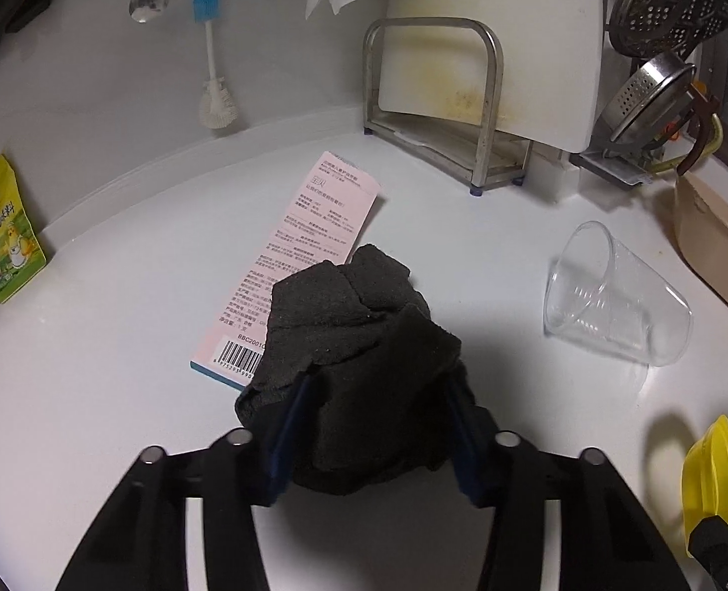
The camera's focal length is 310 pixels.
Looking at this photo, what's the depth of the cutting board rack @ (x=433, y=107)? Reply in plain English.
The estimated depth of the cutting board rack @ (x=433, y=107) from the camera is 27.4 centimetres.
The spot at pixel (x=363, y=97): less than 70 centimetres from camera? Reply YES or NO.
YES.
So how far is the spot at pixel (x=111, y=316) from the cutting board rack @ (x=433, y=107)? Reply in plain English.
The real-world distance between the spot at pixel (x=111, y=316) and the cutting board rack @ (x=433, y=107) is approximately 35.5 centimetres.
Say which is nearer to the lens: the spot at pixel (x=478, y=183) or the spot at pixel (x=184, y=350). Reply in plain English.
Of the spot at pixel (x=478, y=183) and the spot at pixel (x=184, y=350), the lower depth value goes to the spot at pixel (x=184, y=350).
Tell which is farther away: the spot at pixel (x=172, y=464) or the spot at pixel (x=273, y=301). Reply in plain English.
Seen from the camera, of the spot at pixel (x=172, y=464) and the spot at pixel (x=273, y=301) the further one is the spot at pixel (x=273, y=301).
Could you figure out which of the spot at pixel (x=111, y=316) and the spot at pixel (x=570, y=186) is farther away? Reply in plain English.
Comparing the spot at pixel (x=570, y=186) and the spot at pixel (x=111, y=316), the more distant object is the spot at pixel (x=570, y=186).
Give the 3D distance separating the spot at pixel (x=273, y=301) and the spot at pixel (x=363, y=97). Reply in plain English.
Measured point to point, the spot at pixel (x=273, y=301) and the spot at pixel (x=363, y=97) are 35.7 centimetres apart.
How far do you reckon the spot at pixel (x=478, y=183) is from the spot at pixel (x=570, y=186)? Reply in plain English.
In the real scene, the spot at pixel (x=478, y=183) and the spot at pixel (x=570, y=186) are separated by 12.4 centimetres, point to point.
